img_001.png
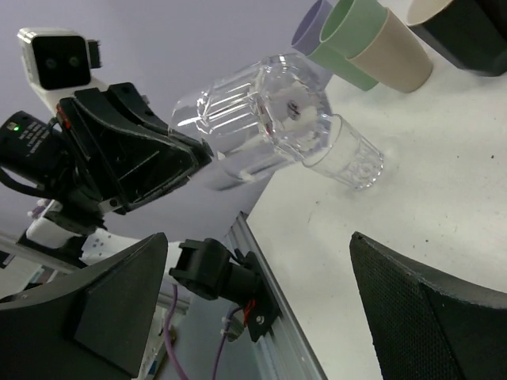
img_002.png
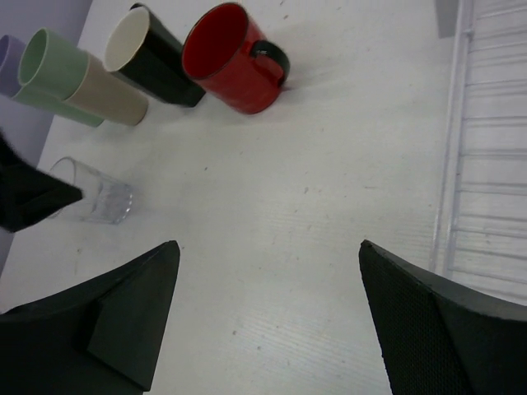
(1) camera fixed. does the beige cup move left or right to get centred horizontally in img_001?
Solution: left
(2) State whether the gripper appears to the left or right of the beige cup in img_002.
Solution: right
